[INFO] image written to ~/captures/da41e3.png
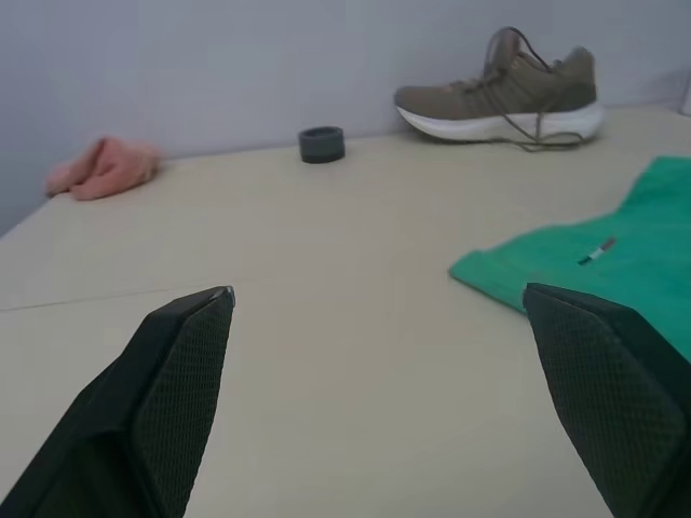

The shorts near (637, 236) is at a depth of 12 inches.
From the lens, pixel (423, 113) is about 24 inches away.
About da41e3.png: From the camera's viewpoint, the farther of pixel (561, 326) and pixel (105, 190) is pixel (105, 190).
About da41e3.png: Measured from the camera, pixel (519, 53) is 22 inches away.
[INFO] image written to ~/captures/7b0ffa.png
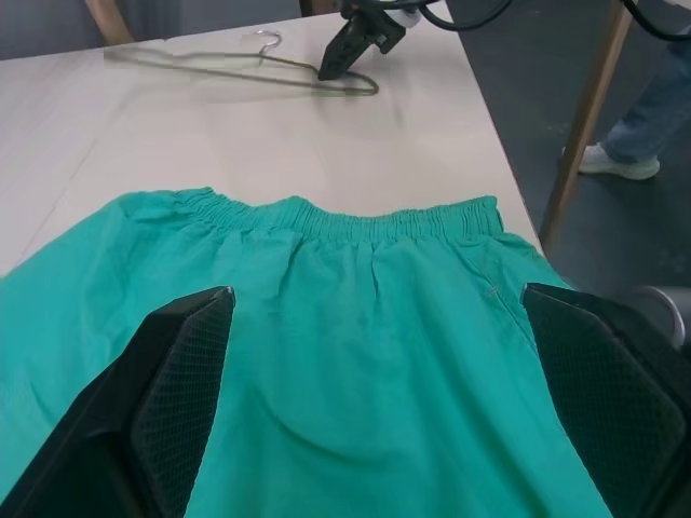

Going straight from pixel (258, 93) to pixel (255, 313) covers 12 inches.
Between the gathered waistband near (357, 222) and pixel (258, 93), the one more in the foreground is the gathered waistband near (357, 222).
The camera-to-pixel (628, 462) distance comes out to 3 inches.
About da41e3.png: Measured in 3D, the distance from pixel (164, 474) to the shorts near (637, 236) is 14 inches.
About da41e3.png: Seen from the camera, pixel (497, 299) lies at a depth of 11 inches.
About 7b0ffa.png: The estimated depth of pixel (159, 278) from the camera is 10 inches.
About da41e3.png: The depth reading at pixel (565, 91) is 21 inches.
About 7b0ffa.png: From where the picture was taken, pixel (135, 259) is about 11 inches away.
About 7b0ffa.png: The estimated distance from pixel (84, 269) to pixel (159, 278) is 2 inches.
